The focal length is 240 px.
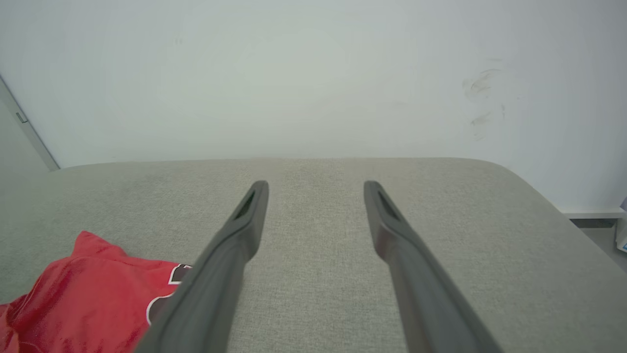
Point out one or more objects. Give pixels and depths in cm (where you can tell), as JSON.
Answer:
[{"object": "garment", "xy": [88, 299], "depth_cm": 21.6}, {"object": "white ledge", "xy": [592, 213]}]

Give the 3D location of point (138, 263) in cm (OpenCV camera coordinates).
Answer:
(-19.5, 10.1, 26.3)

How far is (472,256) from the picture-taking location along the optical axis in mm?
268

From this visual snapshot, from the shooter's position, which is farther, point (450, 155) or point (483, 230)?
point (450, 155)

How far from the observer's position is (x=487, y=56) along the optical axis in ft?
1.789

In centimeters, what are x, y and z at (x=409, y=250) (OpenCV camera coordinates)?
(2.9, 2.3, 7.1)

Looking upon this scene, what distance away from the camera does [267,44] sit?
58.2 cm

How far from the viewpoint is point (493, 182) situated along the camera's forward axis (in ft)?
1.324

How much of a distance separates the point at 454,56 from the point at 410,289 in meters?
0.655

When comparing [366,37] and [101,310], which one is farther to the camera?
[366,37]

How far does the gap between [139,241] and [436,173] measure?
47.8cm

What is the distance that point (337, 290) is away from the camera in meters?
0.242

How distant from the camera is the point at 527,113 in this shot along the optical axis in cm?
59.3

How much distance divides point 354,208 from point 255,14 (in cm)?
50.8

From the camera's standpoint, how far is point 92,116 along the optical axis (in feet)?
2.415

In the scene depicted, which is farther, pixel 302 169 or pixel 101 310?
pixel 302 169

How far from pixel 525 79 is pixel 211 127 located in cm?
82.9

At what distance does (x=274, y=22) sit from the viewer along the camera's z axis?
1.830 ft
